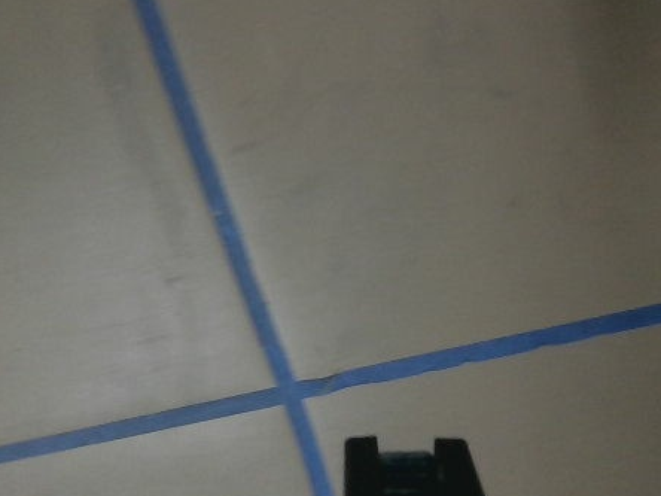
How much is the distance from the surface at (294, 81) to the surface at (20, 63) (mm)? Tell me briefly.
Somewhere around 117 millimeters.
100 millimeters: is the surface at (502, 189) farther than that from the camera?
yes
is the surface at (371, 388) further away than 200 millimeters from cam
yes
